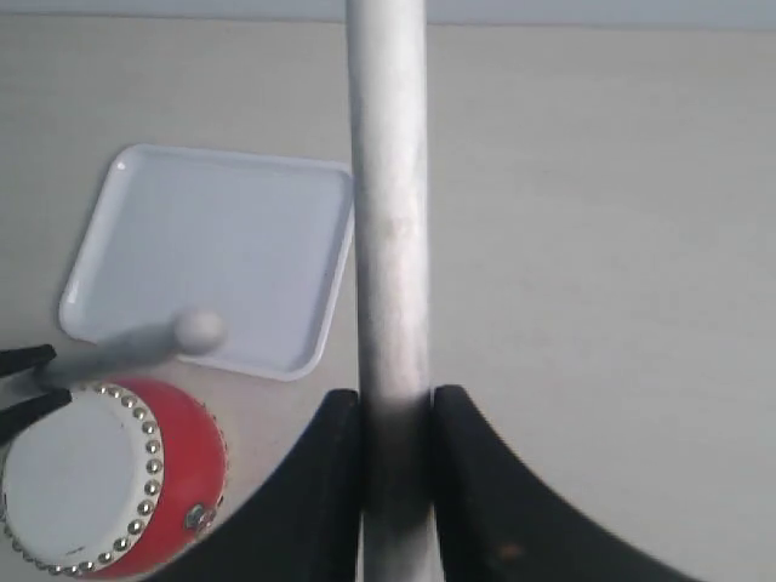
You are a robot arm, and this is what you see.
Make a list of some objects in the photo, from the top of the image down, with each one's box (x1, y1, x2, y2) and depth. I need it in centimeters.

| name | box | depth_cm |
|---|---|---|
| white plastic tray | [59, 144, 353, 381] | 53.1 |
| red toy drum | [1, 378, 227, 578] | 38.6 |

